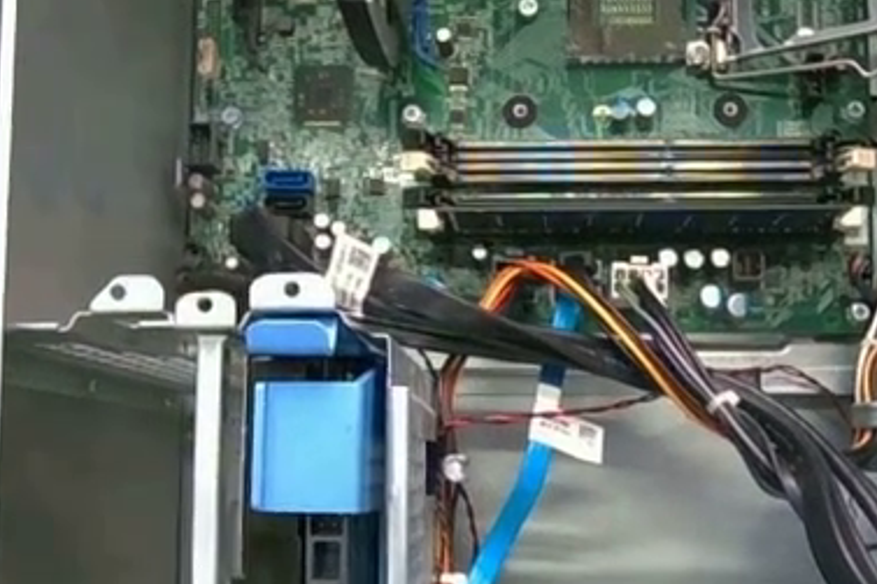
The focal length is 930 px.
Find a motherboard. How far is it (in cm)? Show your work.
Pixel: (580, 57)
Opposite edges: (196, 57), (874, 96)
Size in the image = sqrt((874 - 196)^2 + (96 - 57)^2) = 679 px
Real size: about 24.6 cm
Depth = focal length * real size / size in the image = 930 * 24.6 / 679 = 33.7 cm
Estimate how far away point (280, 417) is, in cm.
18.8
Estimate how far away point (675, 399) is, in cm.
27.2
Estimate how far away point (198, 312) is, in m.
0.190
